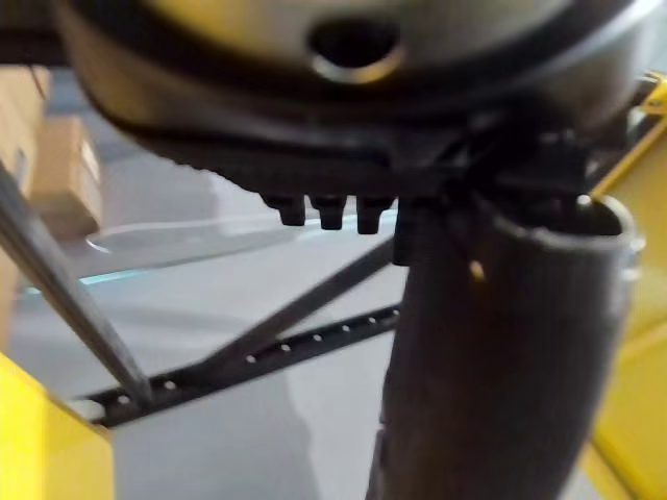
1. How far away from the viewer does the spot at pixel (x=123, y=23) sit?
0.039 meters.
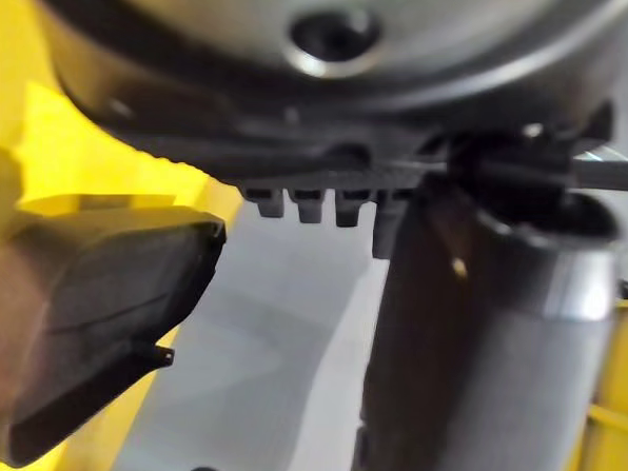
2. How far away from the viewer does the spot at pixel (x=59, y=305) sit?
0.149 meters.
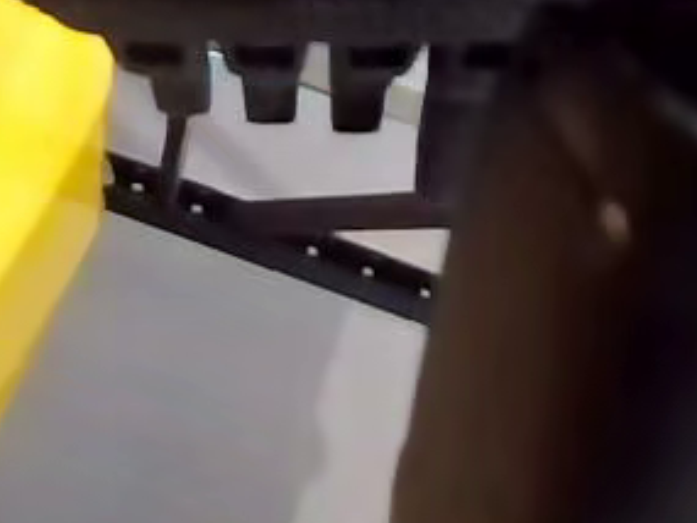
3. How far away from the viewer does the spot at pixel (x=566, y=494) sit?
0.051 meters.
